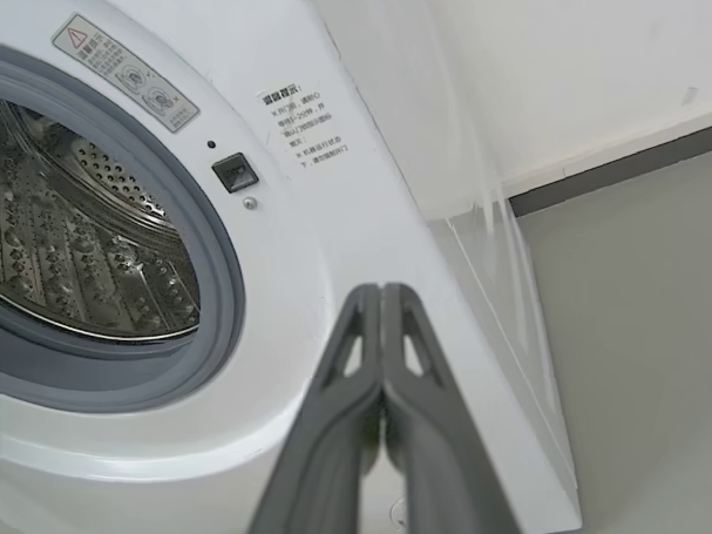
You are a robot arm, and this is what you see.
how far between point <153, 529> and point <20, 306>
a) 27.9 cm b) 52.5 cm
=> a)
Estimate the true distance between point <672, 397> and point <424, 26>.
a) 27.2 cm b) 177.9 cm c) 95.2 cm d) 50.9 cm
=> d)
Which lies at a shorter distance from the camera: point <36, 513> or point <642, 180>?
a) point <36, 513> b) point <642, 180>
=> a)
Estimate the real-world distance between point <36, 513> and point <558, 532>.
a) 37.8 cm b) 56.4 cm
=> b)
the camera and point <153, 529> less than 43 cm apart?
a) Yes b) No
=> b)
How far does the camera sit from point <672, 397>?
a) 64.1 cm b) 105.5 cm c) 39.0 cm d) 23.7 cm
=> a)
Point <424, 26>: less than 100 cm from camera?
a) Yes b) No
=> a)
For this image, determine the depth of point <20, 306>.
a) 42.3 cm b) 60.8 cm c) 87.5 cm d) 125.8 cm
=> b)
